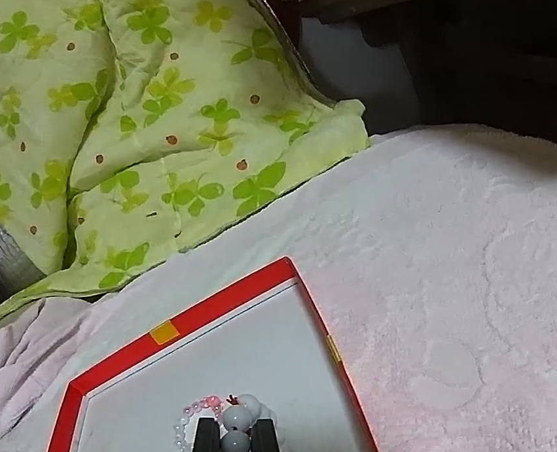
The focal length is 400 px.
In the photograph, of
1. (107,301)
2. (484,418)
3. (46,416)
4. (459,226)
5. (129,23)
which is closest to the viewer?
(484,418)

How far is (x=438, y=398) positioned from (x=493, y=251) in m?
0.137

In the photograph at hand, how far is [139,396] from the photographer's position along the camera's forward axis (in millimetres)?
325

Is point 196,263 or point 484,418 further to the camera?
point 196,263

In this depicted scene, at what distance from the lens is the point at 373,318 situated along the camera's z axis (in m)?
0.288

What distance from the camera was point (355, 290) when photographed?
325 millimetres

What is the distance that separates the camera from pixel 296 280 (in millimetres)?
357

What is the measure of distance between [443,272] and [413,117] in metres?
0.772

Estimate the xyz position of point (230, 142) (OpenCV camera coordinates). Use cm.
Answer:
(-8.2, -15.3, 71.8)

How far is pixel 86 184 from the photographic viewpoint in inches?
30.05

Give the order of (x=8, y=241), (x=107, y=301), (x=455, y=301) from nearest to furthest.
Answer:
(x=455, y=301) < (x=107, y=301) < (x=8, y=241)

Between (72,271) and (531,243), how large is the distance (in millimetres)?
707

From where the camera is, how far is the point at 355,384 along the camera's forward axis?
0.244 meters

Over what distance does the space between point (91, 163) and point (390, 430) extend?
74.1 cm

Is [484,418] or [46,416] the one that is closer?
[484,418]

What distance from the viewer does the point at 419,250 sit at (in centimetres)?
33.0

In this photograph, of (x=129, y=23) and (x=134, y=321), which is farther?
(x=129, y=23)

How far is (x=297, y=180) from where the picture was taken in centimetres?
57.4

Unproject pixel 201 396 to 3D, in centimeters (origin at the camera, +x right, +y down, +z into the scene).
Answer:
(-5.9, 13.2, 28.9)

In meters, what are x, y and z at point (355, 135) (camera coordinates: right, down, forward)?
(0.115, -0.139, 0.589)

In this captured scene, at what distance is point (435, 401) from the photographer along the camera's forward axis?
0.208 meters

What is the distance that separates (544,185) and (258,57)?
591mm

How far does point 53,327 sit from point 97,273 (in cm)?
13.1
